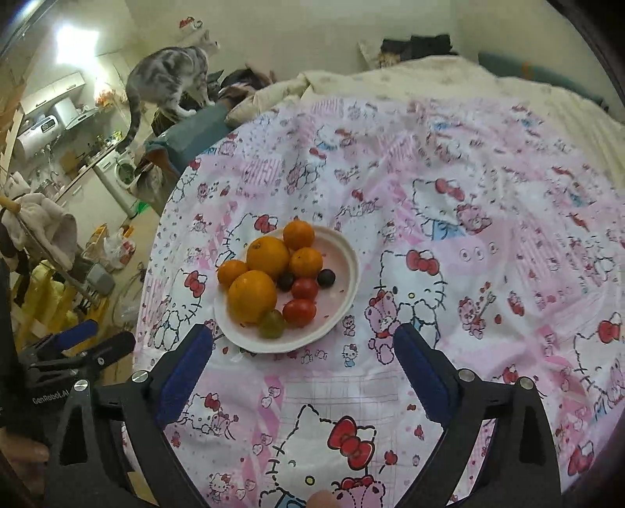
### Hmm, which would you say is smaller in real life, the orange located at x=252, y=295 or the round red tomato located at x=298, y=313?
The round red tomato

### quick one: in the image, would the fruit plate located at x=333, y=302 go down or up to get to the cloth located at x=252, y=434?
Down

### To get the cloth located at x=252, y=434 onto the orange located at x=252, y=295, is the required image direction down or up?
Up

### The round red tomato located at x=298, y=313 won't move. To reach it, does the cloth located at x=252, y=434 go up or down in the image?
Up

